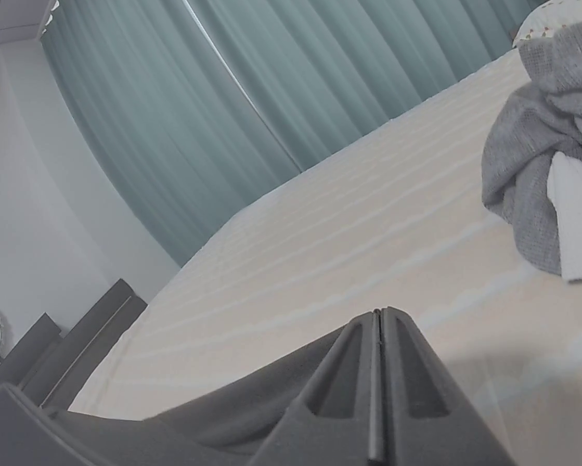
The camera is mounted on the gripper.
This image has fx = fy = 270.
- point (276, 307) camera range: 397 millimeters
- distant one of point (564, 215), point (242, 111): point (242, 111)
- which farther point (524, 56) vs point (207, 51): point (207, 51)
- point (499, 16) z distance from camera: 730 millimeters
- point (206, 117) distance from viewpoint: 1569 millimeters
